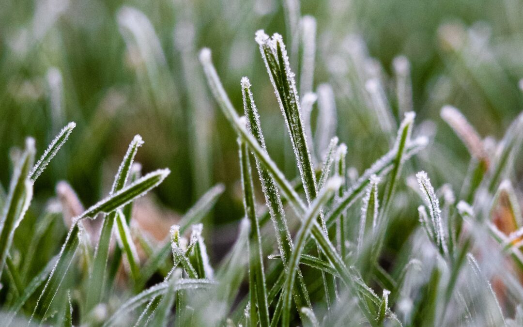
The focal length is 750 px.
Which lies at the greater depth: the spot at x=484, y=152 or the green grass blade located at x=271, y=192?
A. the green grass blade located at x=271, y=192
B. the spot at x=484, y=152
B
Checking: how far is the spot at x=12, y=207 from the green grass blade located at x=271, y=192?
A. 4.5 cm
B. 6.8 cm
A
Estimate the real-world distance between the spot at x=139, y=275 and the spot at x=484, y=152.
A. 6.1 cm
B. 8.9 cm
B
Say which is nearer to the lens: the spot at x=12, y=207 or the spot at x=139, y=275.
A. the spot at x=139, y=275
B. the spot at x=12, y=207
B
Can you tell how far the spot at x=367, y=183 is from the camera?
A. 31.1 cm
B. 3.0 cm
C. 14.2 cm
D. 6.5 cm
C
